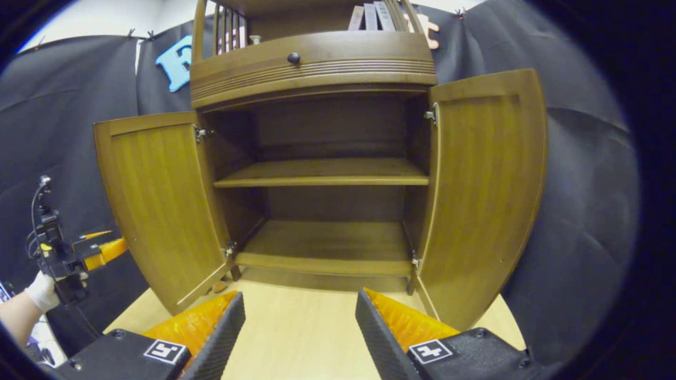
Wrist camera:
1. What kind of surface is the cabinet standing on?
A light tan, smooth surface.
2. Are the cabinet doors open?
Yes, both are open.
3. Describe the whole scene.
A brown wooden cabinet stands with its two lower doors swung open, showing a shelf and empty compartments, with a drawer above them and some upright items at the top. Dark cloth hangs around it, with a blue letter on the left. Two black and orange gripper fingers reach in from the bottom, and a gloved hand holds another black and orange device at the left.
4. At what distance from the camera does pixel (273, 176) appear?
51.5 centimetres
